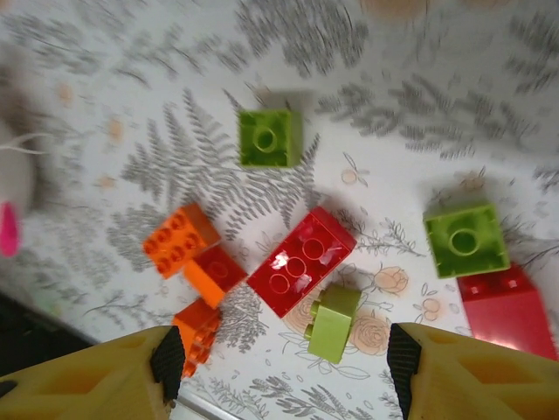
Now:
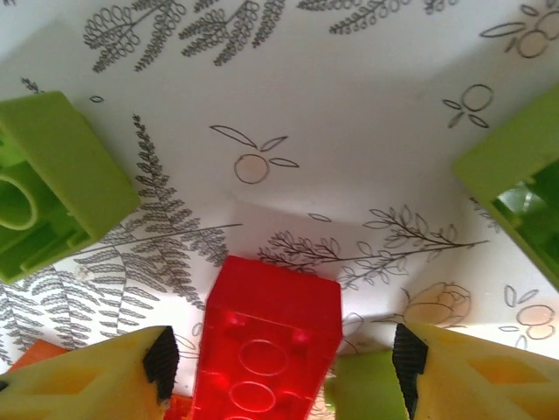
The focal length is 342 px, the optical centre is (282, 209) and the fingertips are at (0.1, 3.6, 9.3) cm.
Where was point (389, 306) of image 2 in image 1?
[370, 268]
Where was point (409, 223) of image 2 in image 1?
[398, 231]
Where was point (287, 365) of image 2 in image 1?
[320, 257]
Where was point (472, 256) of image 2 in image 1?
[416, 261]
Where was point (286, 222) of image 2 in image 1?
[349, 206]
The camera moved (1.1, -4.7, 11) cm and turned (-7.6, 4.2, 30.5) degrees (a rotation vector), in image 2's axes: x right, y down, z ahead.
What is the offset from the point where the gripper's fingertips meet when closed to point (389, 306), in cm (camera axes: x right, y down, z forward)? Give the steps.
In image 1: (370, 268)
Lens distortion: small
Without the rotation = (370, 268) rotated by (7.6, -4.2, -30.5) degrees = (350, 179)
Disparity in y = 179 - 306 = -127 px
Pixels from centre = 179 - 209 = -30 px
Depth = (focal length · move down - pixels from centre · move ahead) / disparity = (342 · (-4.7) - (-30) · 11) / (-127) = (-1607.4 - (-330)) / (-127) = -1277.4 / (-127) = 10.1 cm
Right of the camera = (x - centre x) · depth / focal length = (389 - 282) · 10.1 / 342 = 3.2 cm
Down from the camera = (y - centre y) · depth / focal length = (306 - 209) · 10.1 / 342 = 2.9 cm
From the fingertips = (right, down, depth) - fingertips = (3.2, 2.9, 10.1) - (0.1, 3.6, 9.3) = (3.1, -0.7, 0.8) cm
Between the fingers? maybe
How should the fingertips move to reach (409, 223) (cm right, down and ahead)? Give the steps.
In image 1: (398, 231)
Lens distortion: small
Without the rotation = (398, 231) rotated by (7.6, -4.2, -30.5) degrees = (356, 133)
Disparity in y = 133 - 223 = -90 px
Pixels from centre = 133 - 209 = -76 px
Depth = (focal length · move down - pixels from centre · move ahead) / disparity = (342 · (-4.7) - (-76) · 11) / (-90) = (-1607.4 - (-836)) / (-90) = -771.4 / (-90) = 8.6 cm
Right of the camera = (x - centre x) · depth / focal length = (409 - 282) · 8.6 / 342 = 3.2 cm
Down from the camera = (y - centre y) · depth / focal length = (223 - 209) · 8.6 / 342 = 0.4 cm
From the fingertips = (right, down, depth) - fingertips = (3.2, 0.4, 8.6) - (0.1, 3.6, 9.3) = (3.1, -3.2, -0.7) cm
Between the fingers? no
